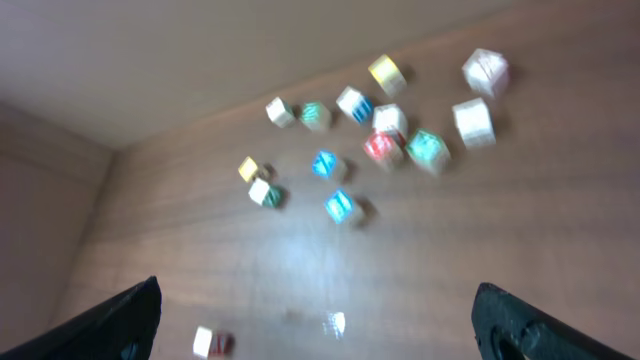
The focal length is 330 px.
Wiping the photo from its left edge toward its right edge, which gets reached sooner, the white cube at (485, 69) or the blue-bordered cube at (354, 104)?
the blue-bordered cube
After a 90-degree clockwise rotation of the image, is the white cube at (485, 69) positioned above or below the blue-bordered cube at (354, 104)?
below
